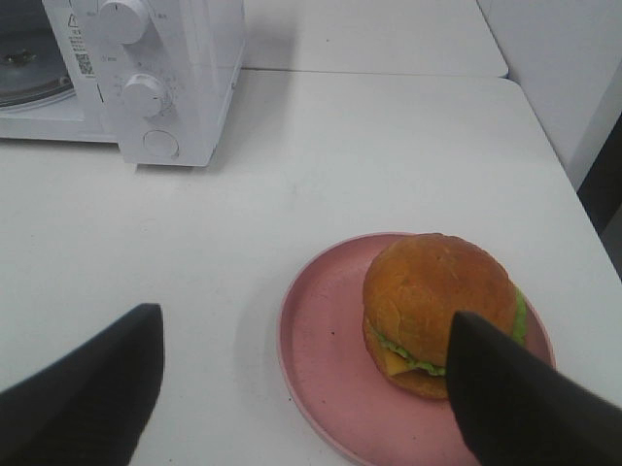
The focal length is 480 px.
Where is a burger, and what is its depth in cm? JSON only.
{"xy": [439, 304], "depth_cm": 30.6}
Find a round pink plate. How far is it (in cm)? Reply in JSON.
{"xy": [321, 360], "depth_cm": 37.9}
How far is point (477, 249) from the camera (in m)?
0.337
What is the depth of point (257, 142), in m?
0.582
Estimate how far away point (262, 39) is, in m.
0.762
